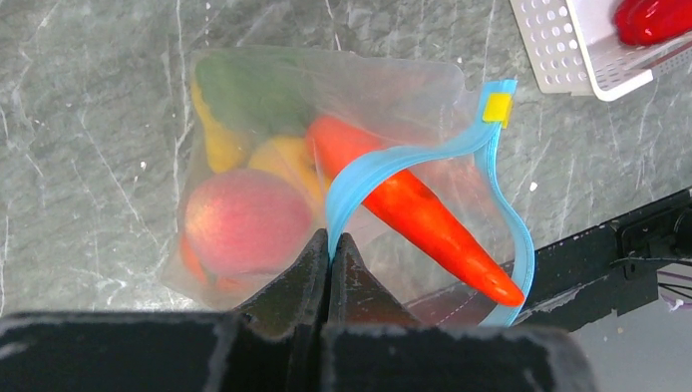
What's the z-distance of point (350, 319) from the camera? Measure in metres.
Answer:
I'd say 0.077 metres.
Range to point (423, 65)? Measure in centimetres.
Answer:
About 41.1 centimetres.
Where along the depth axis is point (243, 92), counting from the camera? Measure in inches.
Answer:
Its depth is about 14.6 inches.
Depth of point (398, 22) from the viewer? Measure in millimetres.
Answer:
400 millimetres from the camera.
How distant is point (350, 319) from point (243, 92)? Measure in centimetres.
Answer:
They're about 32.8 centimetres apart.
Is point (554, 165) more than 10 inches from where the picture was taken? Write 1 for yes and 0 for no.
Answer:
1
